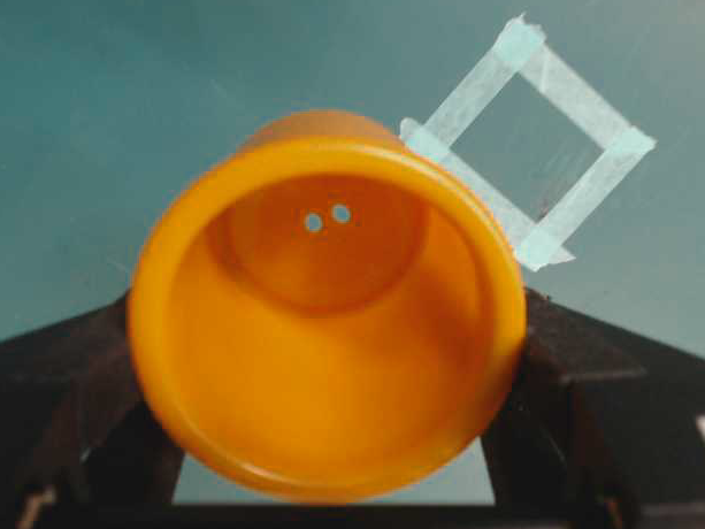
### Looking at this photo, what's the depth of the tape square at (542,148)? A rough figure will do.
25 centimeters

### Next: depth of point (590,250) minus depth of the cup at (329,334). A rough figure will do.
10 centimeters

### Tell me by how much point (178,94) is farther from the camera than point (506,253). A rough figure will do.
13 centimeters

